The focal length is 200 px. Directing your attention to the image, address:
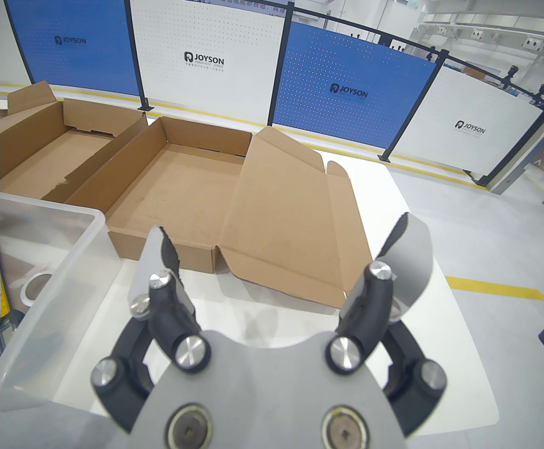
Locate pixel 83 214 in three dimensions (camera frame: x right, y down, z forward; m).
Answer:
(-0.211, -0.002, 0.219)

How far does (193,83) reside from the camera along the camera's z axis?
2.116 m

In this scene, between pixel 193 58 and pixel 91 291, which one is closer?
pixel 91 291

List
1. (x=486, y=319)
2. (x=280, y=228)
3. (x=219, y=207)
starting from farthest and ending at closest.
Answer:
1. (x=486, y=319)
2. (x=219, y=207)
3. (x=280, y=228)

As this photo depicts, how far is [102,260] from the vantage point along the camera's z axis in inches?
9.33

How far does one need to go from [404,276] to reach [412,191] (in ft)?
7.824

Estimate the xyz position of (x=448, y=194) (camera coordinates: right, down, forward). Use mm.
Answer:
(1892, -228, 2084)

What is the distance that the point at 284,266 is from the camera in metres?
0.283

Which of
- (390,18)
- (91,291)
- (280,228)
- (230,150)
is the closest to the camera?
(91,291)

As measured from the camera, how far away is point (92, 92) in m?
2.268

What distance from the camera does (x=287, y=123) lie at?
2.333 metres

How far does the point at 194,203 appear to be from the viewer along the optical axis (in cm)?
37.8

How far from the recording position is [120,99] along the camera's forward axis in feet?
7.520

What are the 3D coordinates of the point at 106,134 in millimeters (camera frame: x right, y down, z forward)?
(-400, -198, 472)

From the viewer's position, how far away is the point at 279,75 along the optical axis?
78.17 inches

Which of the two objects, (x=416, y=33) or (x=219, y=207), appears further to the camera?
(x=416, y=33)

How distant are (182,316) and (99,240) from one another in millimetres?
221

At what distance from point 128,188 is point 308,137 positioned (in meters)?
2.335

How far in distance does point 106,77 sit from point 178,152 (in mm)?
2722

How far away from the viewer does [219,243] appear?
0.836 feet

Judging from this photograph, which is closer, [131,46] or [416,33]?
[131,46]

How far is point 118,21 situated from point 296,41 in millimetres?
1721

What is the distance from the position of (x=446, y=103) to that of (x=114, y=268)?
2879 millimetres
